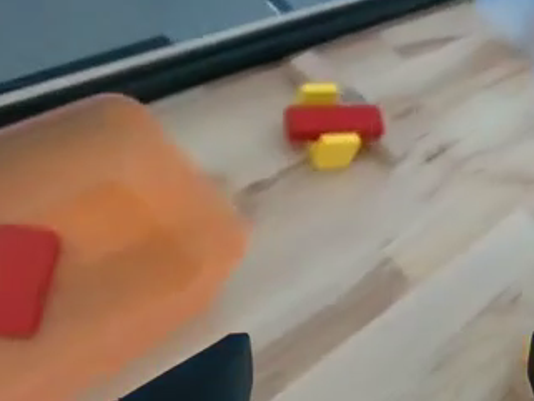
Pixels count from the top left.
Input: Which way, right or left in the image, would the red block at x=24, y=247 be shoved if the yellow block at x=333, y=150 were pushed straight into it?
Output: left
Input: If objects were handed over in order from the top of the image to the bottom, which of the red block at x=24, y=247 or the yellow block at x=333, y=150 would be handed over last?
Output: the red block
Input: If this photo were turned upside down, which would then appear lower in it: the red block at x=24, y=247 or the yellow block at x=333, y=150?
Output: the yellow block
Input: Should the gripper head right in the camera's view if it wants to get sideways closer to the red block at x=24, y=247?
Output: no
